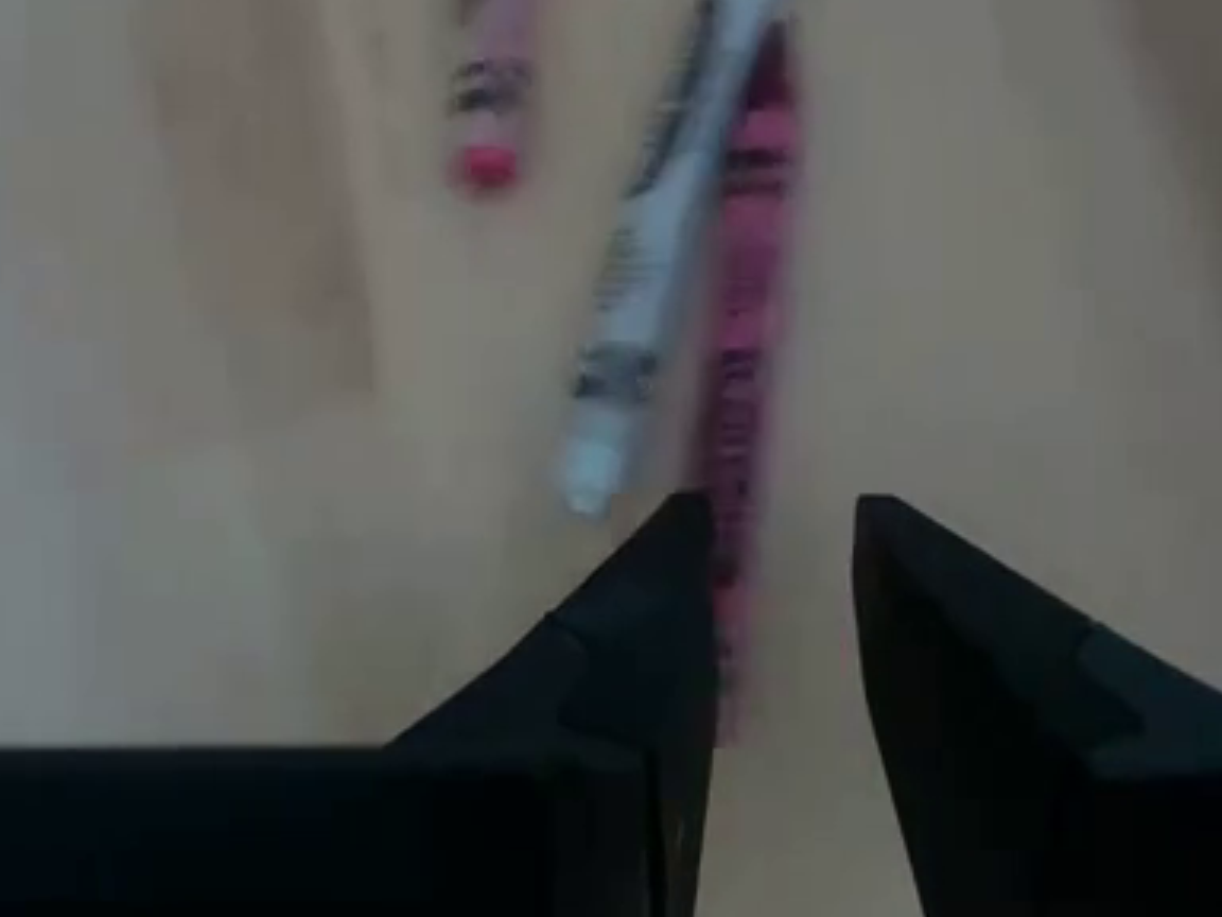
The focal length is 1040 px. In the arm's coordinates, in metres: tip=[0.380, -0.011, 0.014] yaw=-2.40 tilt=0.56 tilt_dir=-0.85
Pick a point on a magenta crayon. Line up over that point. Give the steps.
Magenta crayon: pixel (746, 339)
Spot straight below the gripper: (778, 542)
Gap right in the image ≈ -0.005 m
Gap up in the image ≈ 0.025 m
Image right, in the arm's axes = (cos(yaw), sin(yaw)) = (cos(-2.40), sin(-2.40)) = (-0.737, -0.675)
Image up, in the arm's axes = (-sin(yaw), cos(yaw)) = (0.675, -0.737)
Move = gap right * image right + gap up * image up = -0.005 * (-0.737, -0.675) + 0.025 * (0.675, -0.737) = (0.021, -0.015) m
New position = tip + move = (0.380, -0.011) + (0.021, -0.015) = (0.401, -0.026) m
Distance to move = sqrt(0.021^2 + (-0.015)^2) = 0.026 m
Lined up before the move (within 0.02 m)? 0.026 >= 0.02, so no
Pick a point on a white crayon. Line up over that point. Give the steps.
White crayon: pixel (673, 211)
Spot straight below the gripper: (778, 542)
Gap right in the image ≈ -0.014 m
Gap up in the image ≈ 0.040 m
Image right, in the arm's axes = (cos(yaw), sin(yaw)) = (cos(-2.40), sin(-2.40)) = (-0.737, -0.675)
Image up, in the arm's axes = (-sin(yaw), cos(yaw)) = (0.675, -0.737)
Move = gap right * image right + gap up * image up = -0.014 * (-0.737, -0.675) + 0.040 * (0.675, -0.737) = (0.037, -0.020) m
New position = tip + move = (0.380, -0.011) + (0.037, -0.020) = (0.417, -0.031) m
Distance to move = sqrt(0.037^2 + (-0.020)^2) = 0.042 m
Lined up before the move (within 0.02 m)? 0.042 >= 0.02, so no
